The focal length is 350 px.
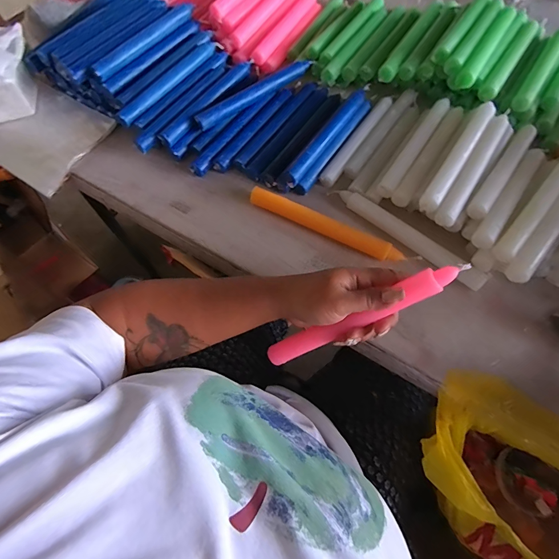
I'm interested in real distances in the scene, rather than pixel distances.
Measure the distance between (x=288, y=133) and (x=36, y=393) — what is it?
43.7cm

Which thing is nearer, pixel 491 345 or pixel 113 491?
pixel 113 491

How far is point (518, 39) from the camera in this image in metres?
0.532

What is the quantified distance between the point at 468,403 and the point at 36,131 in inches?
27.85

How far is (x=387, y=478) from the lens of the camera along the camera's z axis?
1.423 feet

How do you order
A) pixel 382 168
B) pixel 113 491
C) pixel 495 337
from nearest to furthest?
pixel 113 491
pixel 495 337
pixel 382 168

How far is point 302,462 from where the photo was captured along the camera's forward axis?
25.0 centimetres

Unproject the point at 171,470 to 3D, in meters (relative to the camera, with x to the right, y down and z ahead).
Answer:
(-0.065, 0.115, 0.208)

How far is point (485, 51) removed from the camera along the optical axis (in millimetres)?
495

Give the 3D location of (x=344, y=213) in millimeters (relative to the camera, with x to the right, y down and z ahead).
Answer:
(88, -89, 468)

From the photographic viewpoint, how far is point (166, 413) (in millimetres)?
236

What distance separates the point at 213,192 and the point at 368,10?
0.439m

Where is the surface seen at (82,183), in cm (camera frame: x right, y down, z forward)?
(-29.4, -14.3, 51.9)

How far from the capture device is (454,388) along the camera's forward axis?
1.229 ft

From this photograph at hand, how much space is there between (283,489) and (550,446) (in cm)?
30.7

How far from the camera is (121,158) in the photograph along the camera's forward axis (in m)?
0.521

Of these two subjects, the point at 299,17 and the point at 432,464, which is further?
the point at 299,17

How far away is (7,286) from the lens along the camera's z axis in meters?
0.552

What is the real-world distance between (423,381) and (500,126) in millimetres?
347

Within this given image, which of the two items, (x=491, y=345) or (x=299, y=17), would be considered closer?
(x=491, y=345)

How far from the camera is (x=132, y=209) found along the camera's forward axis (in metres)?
0.492

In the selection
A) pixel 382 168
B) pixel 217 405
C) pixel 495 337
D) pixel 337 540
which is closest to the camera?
pixel 337 540

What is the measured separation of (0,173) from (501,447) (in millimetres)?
1028
